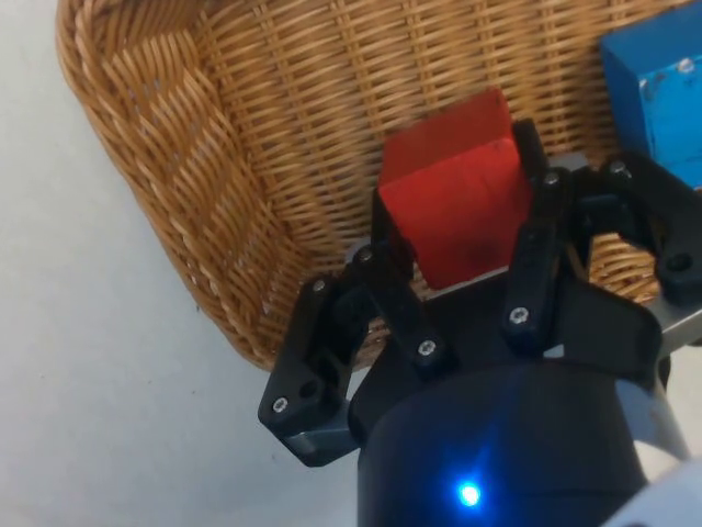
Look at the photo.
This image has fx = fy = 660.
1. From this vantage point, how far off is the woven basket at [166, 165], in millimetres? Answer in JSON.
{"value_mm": 258}
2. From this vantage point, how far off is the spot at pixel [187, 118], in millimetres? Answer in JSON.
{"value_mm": 268}
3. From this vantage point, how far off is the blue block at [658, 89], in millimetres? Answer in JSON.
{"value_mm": 222}
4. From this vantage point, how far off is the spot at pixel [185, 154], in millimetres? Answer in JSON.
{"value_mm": 268}
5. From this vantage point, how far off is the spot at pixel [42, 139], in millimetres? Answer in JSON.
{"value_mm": 315}
